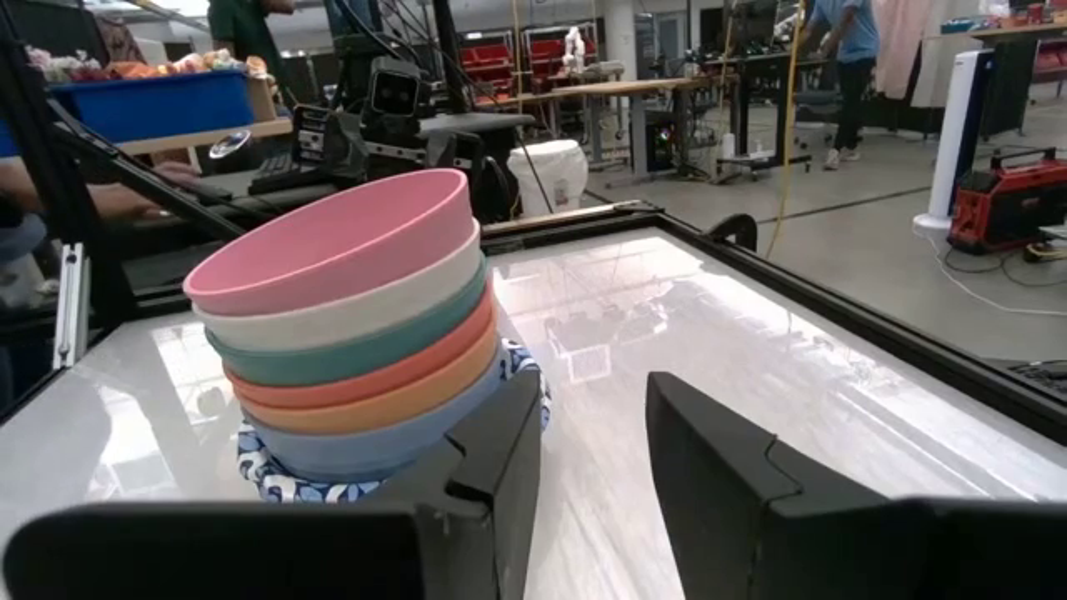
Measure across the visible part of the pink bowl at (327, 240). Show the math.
Physical span ≈ 13.3 cm
Opposite edges: (194, 301), (467, 199)
Span in pixels = √((467 - 194)² + (301 - 199)²) = 291 px
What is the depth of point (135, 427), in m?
0.46
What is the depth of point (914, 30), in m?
4.37
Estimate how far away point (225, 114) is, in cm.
242.0
